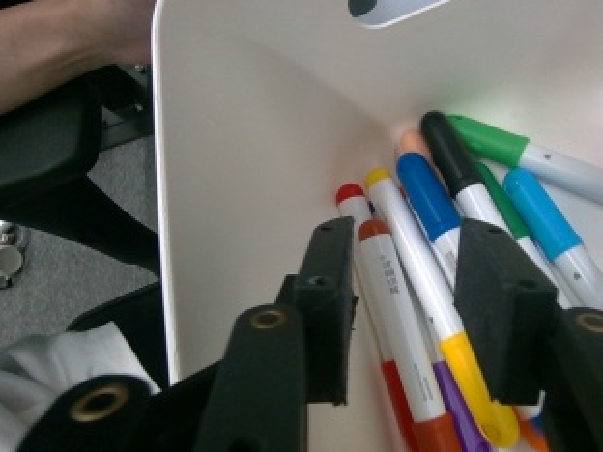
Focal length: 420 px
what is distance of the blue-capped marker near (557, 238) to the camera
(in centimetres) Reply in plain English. The depth of the blue-capped marker near (557, 238) is 18.7 cm.
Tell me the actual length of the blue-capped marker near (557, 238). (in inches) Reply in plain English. The actual length of the blue-capped marker near (557, 238) is close to 2.8 in.
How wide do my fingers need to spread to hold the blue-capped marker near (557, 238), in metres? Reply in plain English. The blue-capped marker near (557, 238) is approximately 0.015 m in width.
